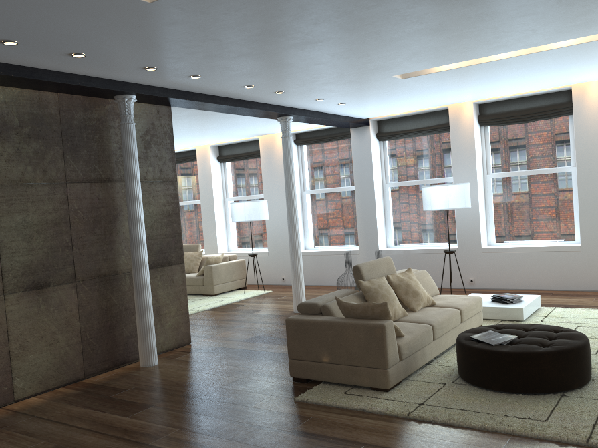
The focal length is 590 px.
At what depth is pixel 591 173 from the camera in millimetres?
8622

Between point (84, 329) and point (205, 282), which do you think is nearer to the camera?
point (84, 329)

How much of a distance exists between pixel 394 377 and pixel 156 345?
277cm

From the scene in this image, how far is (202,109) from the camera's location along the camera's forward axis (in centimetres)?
745

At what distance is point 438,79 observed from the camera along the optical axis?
287 inches

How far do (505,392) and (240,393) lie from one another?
2.20 meters

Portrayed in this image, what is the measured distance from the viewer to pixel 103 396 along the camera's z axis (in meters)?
5.37

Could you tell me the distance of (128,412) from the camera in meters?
4.88

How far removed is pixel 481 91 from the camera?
8487 mm

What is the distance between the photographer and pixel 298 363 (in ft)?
17.4

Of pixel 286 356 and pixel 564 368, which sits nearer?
pixel 564 368

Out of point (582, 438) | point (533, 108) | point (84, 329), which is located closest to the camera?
point (582, 438)

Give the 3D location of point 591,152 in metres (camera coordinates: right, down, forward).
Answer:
(4.21, -1.03, 8.61)

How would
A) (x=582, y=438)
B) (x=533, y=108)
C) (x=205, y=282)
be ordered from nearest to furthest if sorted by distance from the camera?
(x=582, y=438) → (x=533, y=108) → (x=205, y=282)

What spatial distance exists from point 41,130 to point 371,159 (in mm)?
6153

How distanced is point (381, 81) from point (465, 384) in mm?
3772

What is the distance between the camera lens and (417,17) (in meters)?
4.67

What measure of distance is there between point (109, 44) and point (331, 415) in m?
3.38

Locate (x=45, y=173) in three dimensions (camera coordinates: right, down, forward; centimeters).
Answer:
(-247, -49, 572)

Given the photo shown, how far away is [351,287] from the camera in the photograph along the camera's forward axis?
10904 mm

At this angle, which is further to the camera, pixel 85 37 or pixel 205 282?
pixel 205 282

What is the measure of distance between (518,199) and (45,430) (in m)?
7.66

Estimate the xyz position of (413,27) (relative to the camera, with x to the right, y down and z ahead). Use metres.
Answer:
(0.94, -1.62, 4.92)
